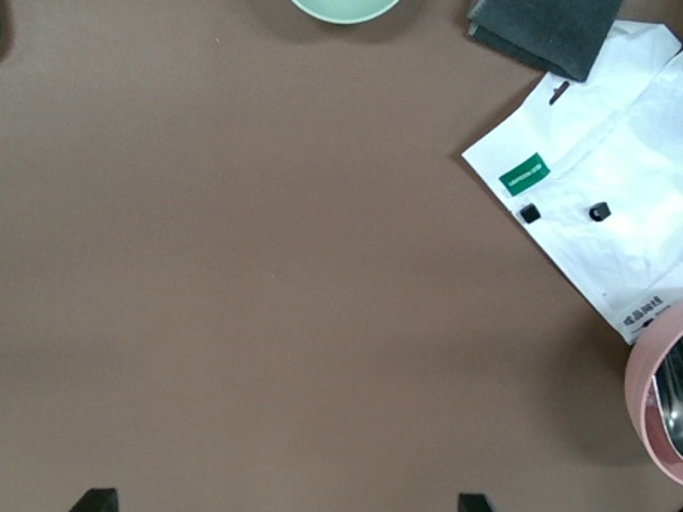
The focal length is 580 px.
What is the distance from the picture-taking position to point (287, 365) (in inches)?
22.56

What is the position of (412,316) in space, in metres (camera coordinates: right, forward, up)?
(0.070, 0.568, -0.060)

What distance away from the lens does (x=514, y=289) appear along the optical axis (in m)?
0.567

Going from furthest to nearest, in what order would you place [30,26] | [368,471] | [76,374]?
[368,471]
[76,374]
[30,26]

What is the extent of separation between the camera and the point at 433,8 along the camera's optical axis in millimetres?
506

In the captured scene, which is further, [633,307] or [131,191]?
[633,307]

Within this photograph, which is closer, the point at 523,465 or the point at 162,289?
the point at 162,289

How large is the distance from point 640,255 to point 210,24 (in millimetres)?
449

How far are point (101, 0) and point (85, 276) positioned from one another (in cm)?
24.2

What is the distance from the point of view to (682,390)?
0.543m

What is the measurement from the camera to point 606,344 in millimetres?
585

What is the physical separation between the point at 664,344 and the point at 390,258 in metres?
0.250

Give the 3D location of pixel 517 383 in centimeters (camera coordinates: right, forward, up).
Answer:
(18.1, 58.9, -13.2)

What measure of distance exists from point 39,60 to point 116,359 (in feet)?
0.922

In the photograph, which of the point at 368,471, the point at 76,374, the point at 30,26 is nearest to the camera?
the point at 30,26

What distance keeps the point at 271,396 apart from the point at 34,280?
25.5 centimetres

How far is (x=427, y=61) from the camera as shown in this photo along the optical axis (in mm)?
516

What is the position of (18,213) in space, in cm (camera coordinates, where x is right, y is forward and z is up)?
(-29.9, 52.8, 3.9)

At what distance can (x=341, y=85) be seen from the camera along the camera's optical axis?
20.35 inches

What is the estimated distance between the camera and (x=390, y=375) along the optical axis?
581 millimetres

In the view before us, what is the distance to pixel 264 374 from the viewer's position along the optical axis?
1.883 feet

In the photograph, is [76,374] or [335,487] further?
[335,487]

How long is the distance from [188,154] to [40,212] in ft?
0.488
